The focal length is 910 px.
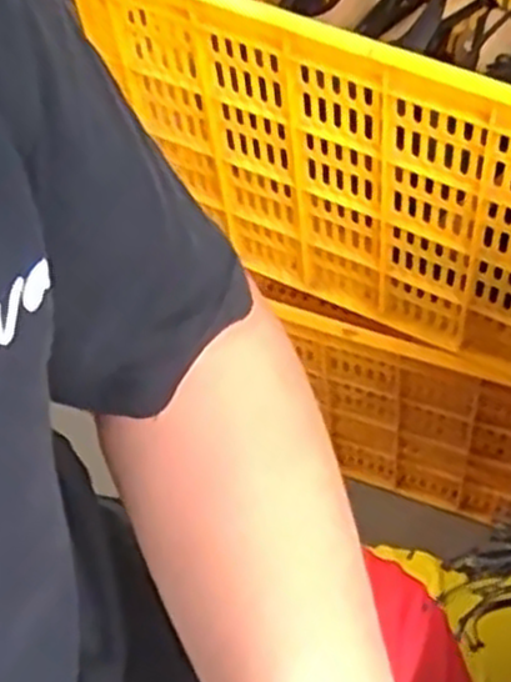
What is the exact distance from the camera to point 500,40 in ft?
3.513

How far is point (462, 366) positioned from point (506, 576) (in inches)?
21.98

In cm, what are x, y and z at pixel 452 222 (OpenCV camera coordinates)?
(18.7, -11.2, 84.1)

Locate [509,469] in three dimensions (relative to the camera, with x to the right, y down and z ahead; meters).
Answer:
(0.322, 0.162, 1.128)

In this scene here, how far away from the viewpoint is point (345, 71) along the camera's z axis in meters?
0.762

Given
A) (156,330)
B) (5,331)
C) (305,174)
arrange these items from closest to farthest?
(5,331), (156,330), (305,174)

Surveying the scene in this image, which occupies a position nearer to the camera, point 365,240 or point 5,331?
point 5,331

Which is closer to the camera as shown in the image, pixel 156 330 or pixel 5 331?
pixel 5 331

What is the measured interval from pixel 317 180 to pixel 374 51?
20.2 centimetres

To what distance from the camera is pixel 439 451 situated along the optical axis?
1.188 metres

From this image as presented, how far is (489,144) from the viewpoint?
2.406ft

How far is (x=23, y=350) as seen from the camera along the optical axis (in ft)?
0.865

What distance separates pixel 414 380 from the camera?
106.2cm

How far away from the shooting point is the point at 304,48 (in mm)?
769

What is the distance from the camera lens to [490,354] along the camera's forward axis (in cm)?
97.9

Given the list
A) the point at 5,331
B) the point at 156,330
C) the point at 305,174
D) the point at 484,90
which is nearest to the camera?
the point at 5,331

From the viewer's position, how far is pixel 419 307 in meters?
0.983

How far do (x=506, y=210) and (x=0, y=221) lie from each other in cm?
62.0

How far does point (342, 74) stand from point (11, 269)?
0.574m

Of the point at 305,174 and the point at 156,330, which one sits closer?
the point at 156,330

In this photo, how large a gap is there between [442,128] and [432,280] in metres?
0.215

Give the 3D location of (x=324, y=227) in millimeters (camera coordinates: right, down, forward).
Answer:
(74, -122, 967)
